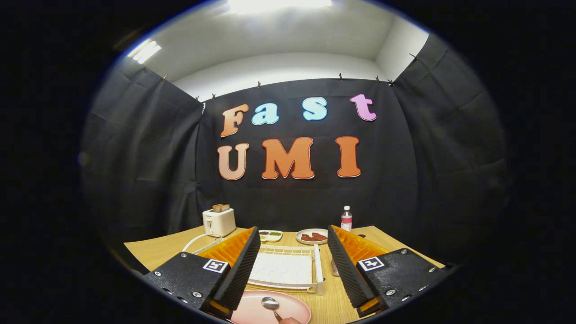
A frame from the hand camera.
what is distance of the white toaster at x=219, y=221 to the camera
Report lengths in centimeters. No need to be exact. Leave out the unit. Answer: 59
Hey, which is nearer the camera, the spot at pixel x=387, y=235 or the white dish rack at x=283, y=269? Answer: white dish rack at x=283, y=269
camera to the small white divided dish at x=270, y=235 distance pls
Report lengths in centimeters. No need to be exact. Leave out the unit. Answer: 66
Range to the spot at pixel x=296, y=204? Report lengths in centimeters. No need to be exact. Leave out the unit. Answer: 86
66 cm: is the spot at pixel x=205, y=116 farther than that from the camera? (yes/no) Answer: yes
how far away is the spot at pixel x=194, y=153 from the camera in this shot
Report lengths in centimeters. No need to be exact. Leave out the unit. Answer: 102
